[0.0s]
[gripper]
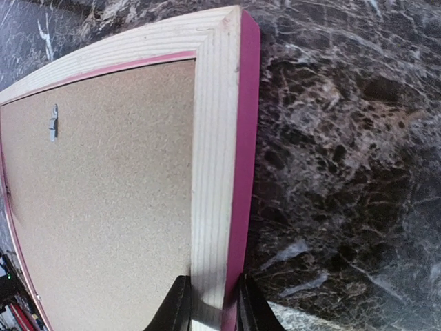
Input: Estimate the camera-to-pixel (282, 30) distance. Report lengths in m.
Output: Approx. 0.072 m.
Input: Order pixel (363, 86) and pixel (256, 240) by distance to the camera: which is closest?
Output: Pixel (363, 86).
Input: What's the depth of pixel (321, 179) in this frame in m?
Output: Approx. 0.075 m.
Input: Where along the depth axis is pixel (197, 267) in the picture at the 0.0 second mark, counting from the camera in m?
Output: Approx. 0.080 m.
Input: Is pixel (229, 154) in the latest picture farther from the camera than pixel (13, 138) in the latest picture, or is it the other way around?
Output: Pixel (13, 138) in the latest picture.
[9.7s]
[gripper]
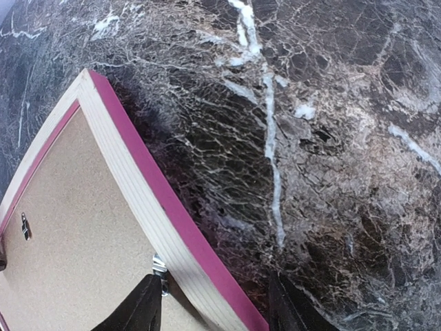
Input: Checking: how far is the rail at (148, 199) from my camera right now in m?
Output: Approx. 0.098 m.
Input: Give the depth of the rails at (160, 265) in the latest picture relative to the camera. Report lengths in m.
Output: Approx. 0.099 m.
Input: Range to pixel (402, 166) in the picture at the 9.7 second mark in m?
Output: Approx. 0.081 m.
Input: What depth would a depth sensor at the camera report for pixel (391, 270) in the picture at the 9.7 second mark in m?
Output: Approx. 0.079 m.
